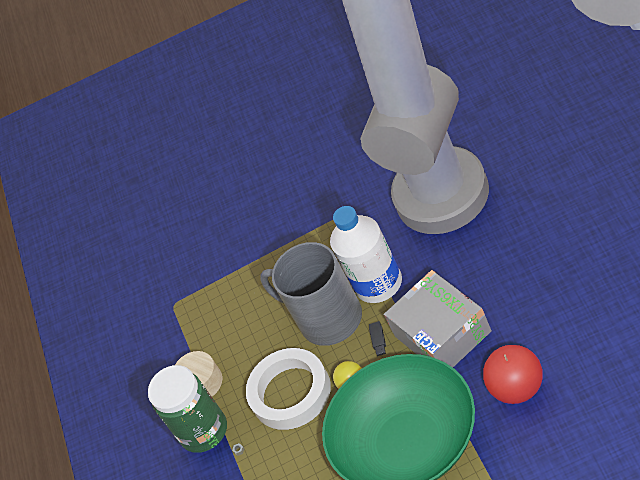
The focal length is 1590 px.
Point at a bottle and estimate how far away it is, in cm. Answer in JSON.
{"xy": [364, 256], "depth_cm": 203.9}
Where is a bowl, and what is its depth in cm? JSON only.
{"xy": [399, 420], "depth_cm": 199.1}
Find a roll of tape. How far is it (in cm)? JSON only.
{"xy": [302, 408], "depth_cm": 202.3}
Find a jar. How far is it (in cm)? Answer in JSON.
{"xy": [187, 408], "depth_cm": 198.5}
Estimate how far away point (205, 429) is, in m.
2.024
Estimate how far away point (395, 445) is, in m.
1.971
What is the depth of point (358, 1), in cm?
183.8
